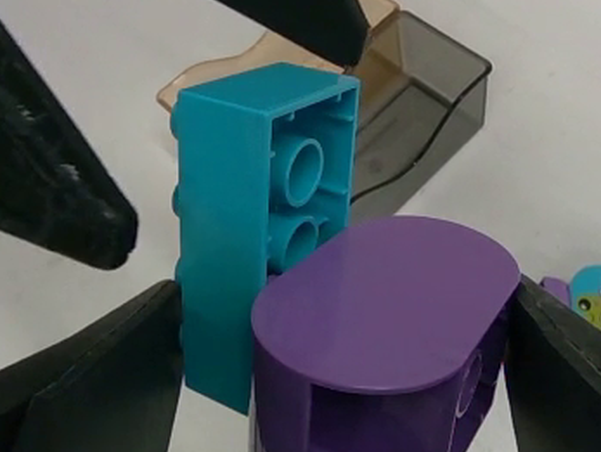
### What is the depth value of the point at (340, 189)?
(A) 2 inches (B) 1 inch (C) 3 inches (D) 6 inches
D

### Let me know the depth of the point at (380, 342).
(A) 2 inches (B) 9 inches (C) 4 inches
C

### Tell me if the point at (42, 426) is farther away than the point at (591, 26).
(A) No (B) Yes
A

